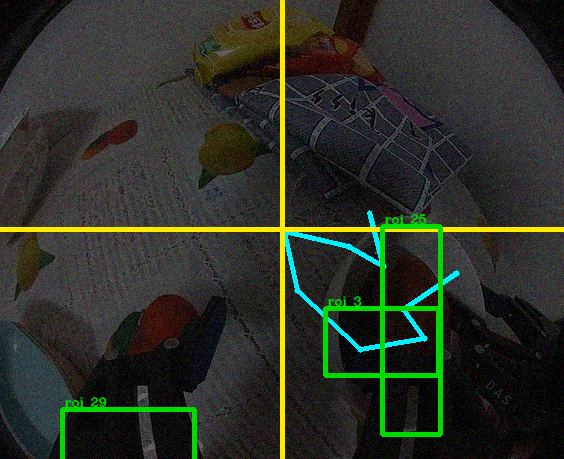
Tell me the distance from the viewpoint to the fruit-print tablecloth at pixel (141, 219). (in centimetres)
roughly 14.6 cm

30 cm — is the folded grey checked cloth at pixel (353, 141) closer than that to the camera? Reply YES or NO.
YES

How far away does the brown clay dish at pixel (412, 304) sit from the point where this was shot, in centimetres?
roughly 10.5 cm

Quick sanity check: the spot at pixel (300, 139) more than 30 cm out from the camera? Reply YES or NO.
NO

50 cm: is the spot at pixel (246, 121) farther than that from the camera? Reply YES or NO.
NO

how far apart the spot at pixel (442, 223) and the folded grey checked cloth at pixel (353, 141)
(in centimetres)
roughly 14.7 cm

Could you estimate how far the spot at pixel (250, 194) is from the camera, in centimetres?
roughly 16.7 cm

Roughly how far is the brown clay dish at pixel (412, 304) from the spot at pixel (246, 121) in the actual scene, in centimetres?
roughly 20.6 cm

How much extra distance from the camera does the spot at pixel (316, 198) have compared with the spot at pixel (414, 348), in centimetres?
roughly 7.4 cm

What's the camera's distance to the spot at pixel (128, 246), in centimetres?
roughly 13.6 cm

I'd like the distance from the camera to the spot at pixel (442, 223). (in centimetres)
roughly 18.5 cm

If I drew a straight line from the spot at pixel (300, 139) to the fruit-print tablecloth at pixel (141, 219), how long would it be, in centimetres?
roughly 13.8 cm

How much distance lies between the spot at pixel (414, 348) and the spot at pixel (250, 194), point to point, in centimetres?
roughly 15.8 cm

